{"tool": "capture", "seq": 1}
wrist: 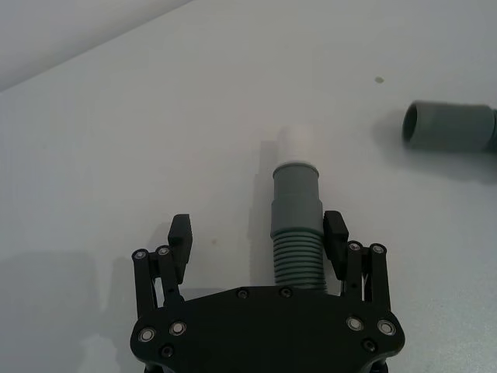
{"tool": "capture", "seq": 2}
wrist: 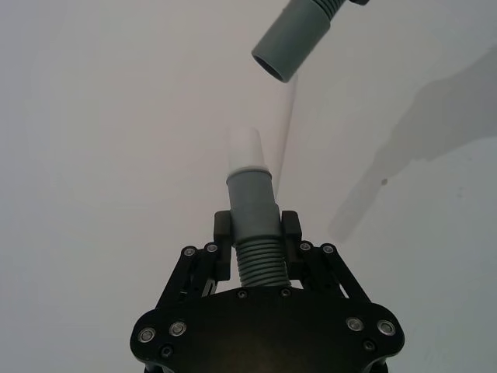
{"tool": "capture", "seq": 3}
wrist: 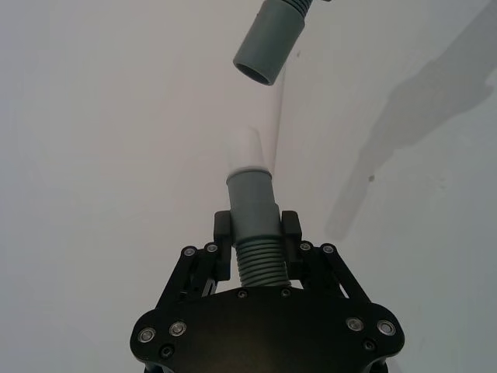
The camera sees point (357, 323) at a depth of 9cm.
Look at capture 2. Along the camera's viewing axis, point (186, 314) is 10cm out.
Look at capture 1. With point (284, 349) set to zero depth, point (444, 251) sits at 7cm.
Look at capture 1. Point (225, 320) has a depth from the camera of 10cm.
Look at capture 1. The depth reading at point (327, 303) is 10cm.
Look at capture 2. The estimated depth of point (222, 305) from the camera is 10cm.
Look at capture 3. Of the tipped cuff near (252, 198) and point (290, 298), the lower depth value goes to point (290, 298).
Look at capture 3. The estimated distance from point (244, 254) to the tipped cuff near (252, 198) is 3cm.
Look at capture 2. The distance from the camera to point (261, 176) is 16cm.
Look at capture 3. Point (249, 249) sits 14cm from the camera.
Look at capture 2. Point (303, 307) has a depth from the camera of 10cm.
